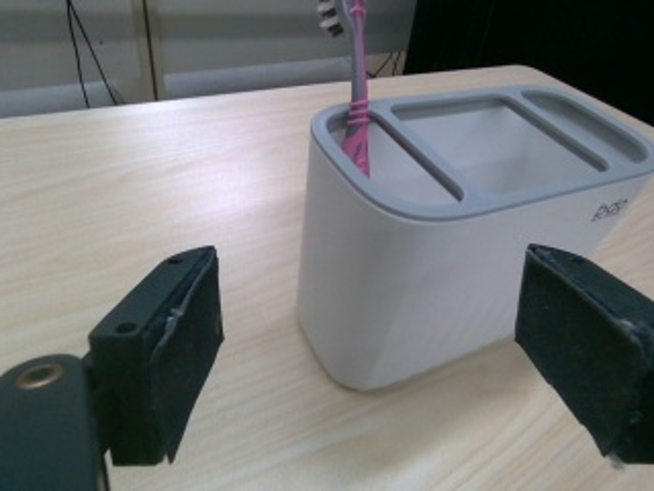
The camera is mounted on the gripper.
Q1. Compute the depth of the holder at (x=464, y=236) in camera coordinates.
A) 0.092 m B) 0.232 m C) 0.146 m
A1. C) 0.146 m

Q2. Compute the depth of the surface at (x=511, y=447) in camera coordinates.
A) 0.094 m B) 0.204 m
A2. B) 0.204 m

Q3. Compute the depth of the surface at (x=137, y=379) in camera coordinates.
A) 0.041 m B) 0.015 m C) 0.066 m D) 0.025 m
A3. C) 0.066 m

